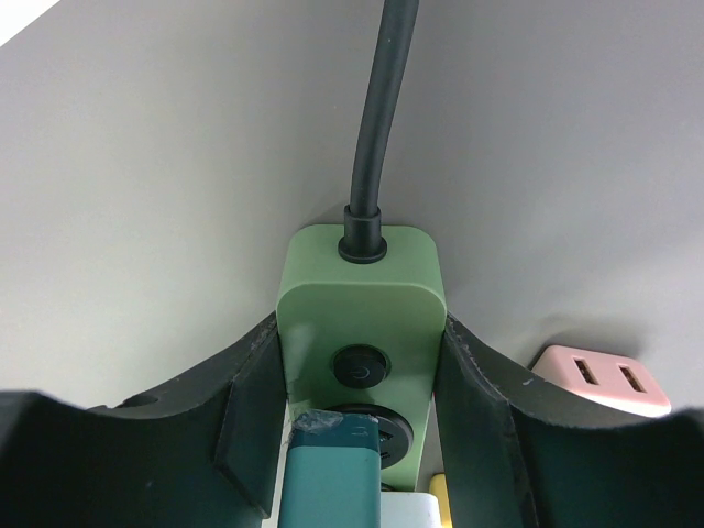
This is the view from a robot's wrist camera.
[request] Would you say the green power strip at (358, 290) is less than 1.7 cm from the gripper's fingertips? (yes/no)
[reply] no
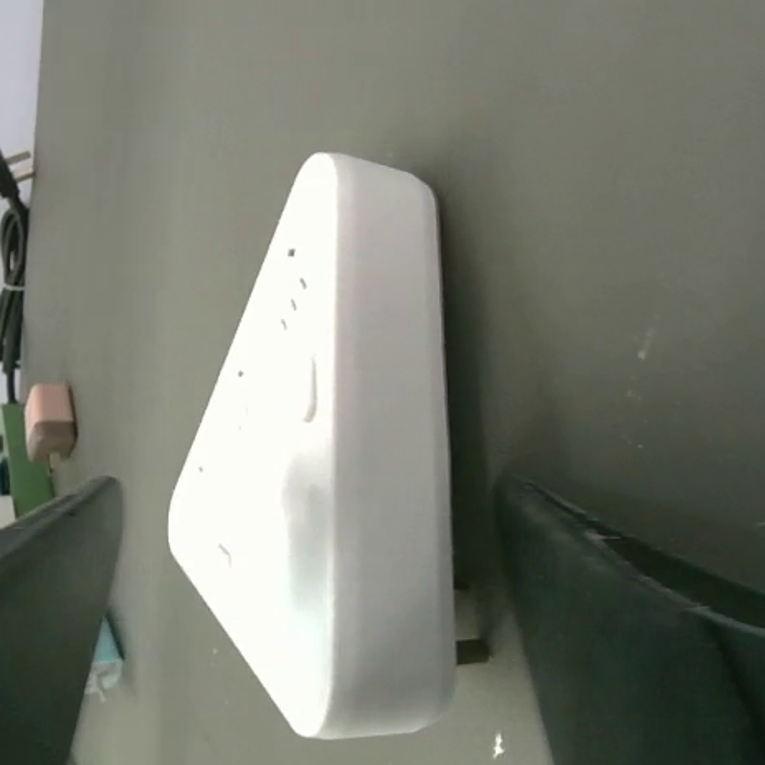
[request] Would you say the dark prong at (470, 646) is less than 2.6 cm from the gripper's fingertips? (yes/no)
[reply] no
